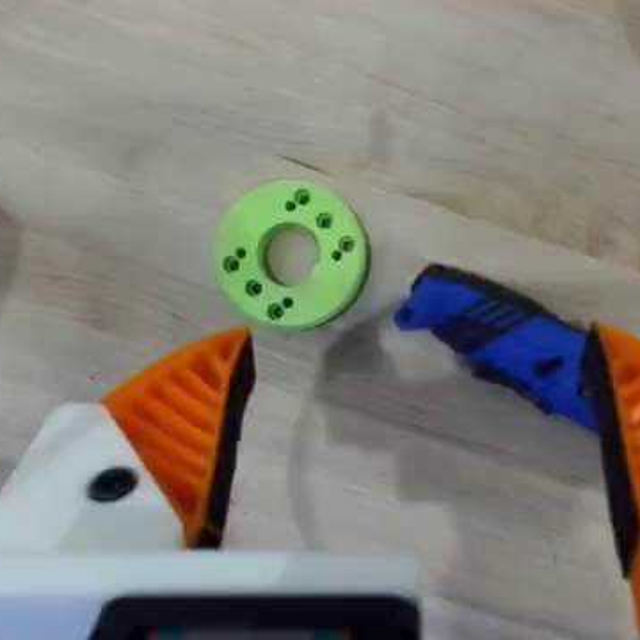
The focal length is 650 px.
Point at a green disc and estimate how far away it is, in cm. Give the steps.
Pixel: (287, 203)
Opposite edges: (214, 255), (367, 255)
Apparent size = 367 − 214 = 153 px
Real size ≈ 9.0 cm
Depth = focal length × real size ÷ apparent size = 650 × 9.0 ÷ 153 = 38.2 cm
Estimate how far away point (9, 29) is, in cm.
40.7
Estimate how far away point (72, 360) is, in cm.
40.0
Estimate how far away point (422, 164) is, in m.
0.405
